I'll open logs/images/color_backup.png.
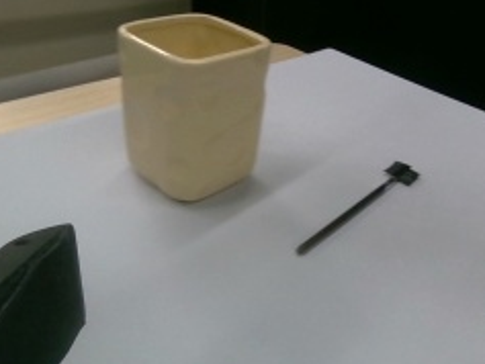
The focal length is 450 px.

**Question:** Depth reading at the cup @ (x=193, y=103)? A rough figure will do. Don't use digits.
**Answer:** Twenty-seven centimetres

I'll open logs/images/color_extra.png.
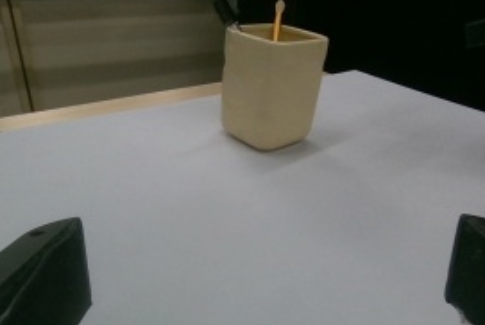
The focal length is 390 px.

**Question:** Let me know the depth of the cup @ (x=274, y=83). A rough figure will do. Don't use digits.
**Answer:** Thirty-six centimetres

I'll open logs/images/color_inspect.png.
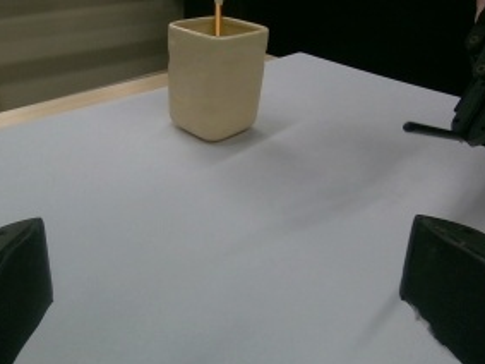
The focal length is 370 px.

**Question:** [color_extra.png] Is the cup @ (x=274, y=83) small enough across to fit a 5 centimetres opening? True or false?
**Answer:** False

